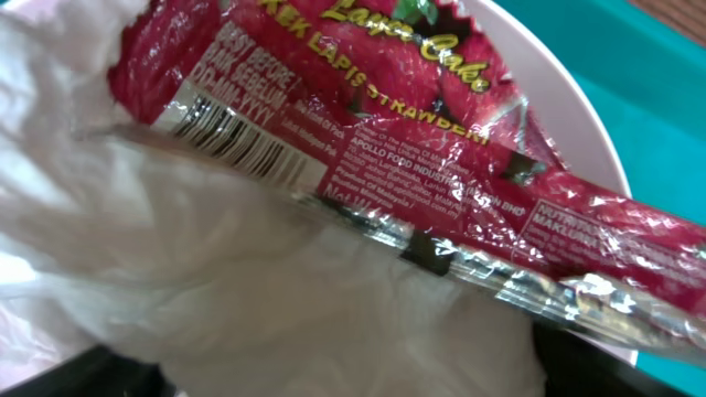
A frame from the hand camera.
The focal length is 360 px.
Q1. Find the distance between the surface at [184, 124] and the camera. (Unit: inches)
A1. Maybe 3.4 inches.

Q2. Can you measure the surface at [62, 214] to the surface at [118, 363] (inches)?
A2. Roughly 1.7 inches in a straight line.

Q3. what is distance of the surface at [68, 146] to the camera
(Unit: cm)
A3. About 8.6 centimetres from the camera.

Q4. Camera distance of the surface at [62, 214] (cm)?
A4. It's roughly 8.6 centimetres from the lens.

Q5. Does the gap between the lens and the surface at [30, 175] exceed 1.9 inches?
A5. Yes.

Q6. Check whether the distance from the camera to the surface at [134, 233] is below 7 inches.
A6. Yes.

